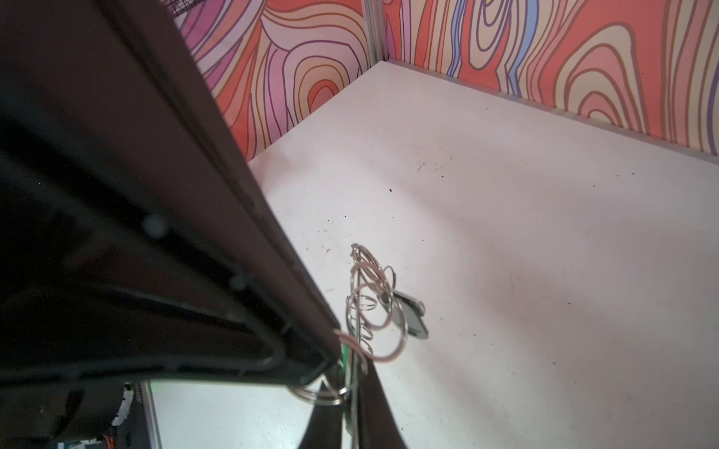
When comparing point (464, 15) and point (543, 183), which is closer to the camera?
point (543, 183)

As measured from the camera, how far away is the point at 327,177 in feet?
1.533

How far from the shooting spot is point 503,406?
0.792 feet

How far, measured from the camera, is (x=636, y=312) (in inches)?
9.98

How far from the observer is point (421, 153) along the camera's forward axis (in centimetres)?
44.1

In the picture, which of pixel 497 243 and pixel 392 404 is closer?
pixel 392 404

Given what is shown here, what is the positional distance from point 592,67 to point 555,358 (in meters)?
0.402

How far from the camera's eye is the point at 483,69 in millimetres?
504

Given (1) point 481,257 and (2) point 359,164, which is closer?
(1) point 481,257

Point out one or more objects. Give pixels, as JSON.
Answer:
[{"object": "key ring", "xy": [356, 304]}, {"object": "dark-tagged key", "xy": [410, 317]}]

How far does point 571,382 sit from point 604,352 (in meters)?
0.045

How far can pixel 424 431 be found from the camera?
0.246 meters

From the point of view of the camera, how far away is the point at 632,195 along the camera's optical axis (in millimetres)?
315

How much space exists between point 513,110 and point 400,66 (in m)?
0.289

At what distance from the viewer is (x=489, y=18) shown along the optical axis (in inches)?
17.55

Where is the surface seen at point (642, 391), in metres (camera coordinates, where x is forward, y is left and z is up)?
(0.224, -0.263, -0.139)

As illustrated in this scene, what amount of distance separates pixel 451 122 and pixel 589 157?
0.206 meters

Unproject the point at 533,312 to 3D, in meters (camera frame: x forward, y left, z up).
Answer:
(0.276, -0.205, -0.091)
